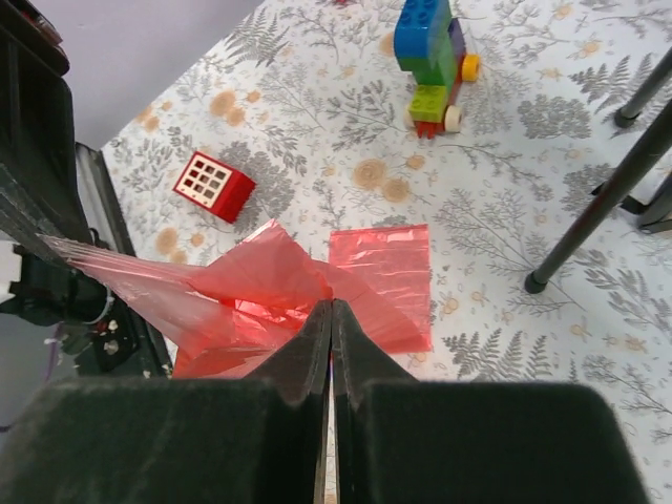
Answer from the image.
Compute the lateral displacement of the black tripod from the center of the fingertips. right: 14.7 cm
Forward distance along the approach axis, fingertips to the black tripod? about 8.0 cm
